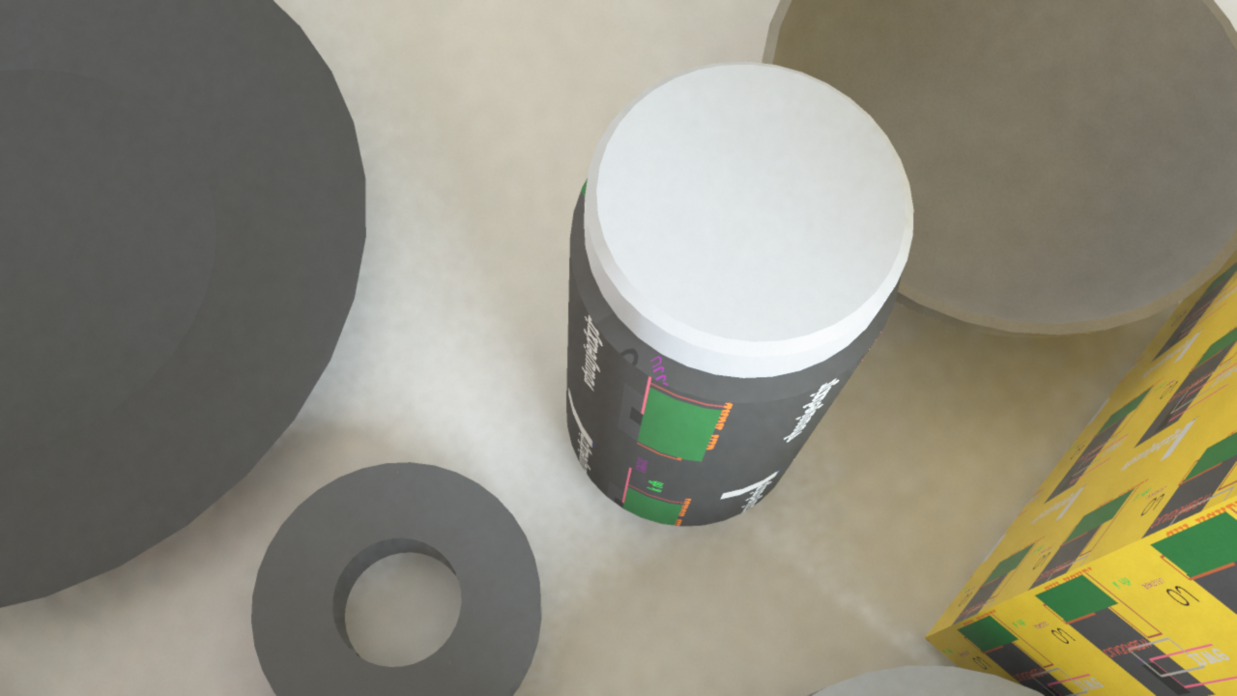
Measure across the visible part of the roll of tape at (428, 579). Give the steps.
Physical size ≈ 7.1 cm
Edges: (256, 579), (538, 579)
Apparent size = 538 − 256 = 282 px
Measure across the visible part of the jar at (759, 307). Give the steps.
Physical size ≈ 6.1 cm
Edges: (570, 244), (871, 345)
Apparent size = √((871 − 570)² + (345 − 244)²) = 317 px
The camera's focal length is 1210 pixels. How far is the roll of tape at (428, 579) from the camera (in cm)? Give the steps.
Distance = focal length × physical size ÷ apparent size = 1210 × 7.1 ÷ 282 = 30.5 cm
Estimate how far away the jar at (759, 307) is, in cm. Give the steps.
Distance = focal length × physical size ÷ apparent size = 1210 × 6.1 ÷ 317 = 23.3 cm
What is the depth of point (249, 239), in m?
0.349
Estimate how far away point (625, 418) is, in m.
0.259
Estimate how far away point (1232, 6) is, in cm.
40.4
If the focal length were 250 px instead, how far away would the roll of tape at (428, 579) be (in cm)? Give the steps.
Distance = focal length × physical size ÷ apparent size = 250 × 7.1 ÷ 282 = 6.3 cm
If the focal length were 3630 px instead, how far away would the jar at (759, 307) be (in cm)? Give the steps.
Distance = focal length × physical size ÷ apparent size = 3630 × 6.1 ÷ 317 = 69.9 cm
